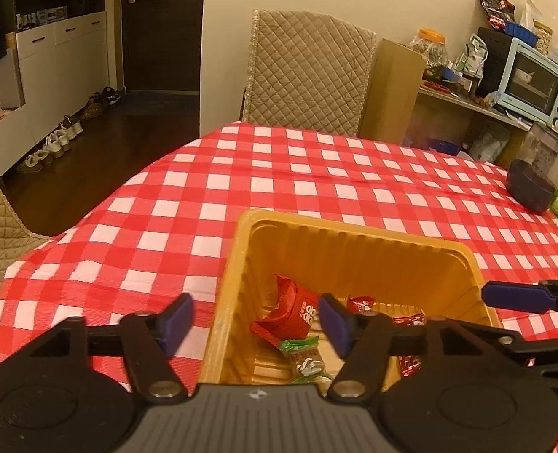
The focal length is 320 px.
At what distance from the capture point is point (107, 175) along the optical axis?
5.283 ft

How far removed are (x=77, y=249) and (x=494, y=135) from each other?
1473 mm

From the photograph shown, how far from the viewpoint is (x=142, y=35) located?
2.323 m

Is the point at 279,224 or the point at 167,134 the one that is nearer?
the point at 279,224

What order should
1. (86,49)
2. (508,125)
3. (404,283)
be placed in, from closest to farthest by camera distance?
(404,283) < (508,125) < (86,49)

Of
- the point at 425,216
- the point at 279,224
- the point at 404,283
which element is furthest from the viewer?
the point at 425,216

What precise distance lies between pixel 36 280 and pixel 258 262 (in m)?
0.218

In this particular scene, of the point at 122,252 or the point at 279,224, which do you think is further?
the point at 122,252

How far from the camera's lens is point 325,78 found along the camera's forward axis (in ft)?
3.268

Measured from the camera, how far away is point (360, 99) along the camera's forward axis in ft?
3.405

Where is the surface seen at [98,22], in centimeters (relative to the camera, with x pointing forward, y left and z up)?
(193.3, 151.1, 176.3)

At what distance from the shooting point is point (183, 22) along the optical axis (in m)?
2.256

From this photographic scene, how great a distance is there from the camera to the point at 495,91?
36.77 inches

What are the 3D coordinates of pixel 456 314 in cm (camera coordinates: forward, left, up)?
(23.2, -15.4, -7.6)

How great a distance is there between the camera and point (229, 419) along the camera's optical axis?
51 millimetres

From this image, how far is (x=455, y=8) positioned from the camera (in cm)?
95.2

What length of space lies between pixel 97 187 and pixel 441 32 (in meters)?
1.890

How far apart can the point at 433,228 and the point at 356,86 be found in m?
0.811

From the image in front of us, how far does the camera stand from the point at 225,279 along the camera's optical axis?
195 mm

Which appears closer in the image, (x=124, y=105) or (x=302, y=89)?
(x=302, y=89)

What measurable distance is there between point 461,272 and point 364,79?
37.24 inches

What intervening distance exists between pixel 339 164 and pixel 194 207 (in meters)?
0.236

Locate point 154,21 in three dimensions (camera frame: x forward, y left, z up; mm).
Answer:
(2239, 1102, 1872)
